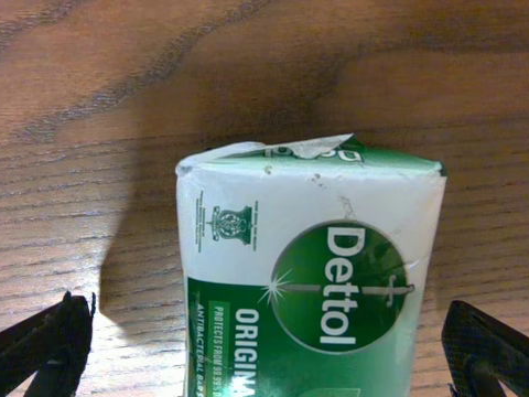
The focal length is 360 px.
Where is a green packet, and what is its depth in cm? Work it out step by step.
Position in the image: (309, 213)
Edges: (183, 266), (427, 266)
Size in the image = 427 - 183 = 244 px
Physical size ~ 5.0 cm
Distance from the camera = focal length * physical size / size in the image = 360 * 5.0 / 244 = 7.4 cm
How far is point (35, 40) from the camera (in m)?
0.089
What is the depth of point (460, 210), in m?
0.098
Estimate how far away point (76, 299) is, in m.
0.090
